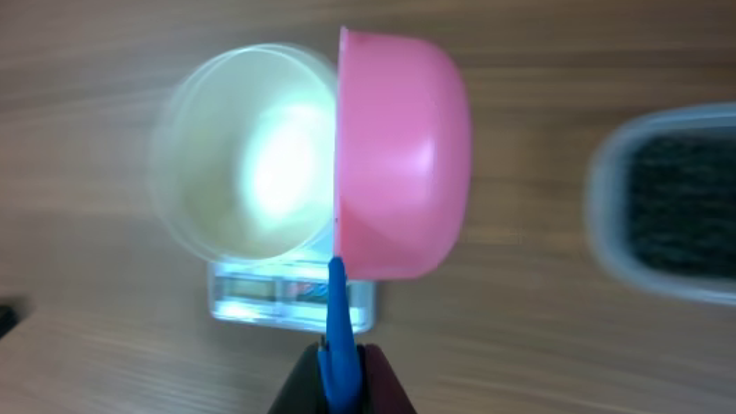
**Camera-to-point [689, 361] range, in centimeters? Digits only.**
35.0

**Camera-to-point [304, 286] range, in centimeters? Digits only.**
41.5

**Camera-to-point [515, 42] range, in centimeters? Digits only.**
39.3

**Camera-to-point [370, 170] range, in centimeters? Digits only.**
11.7

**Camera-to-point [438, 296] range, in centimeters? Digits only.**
40.1

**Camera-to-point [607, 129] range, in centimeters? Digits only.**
37.1

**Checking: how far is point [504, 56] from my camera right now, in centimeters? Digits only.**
39.5

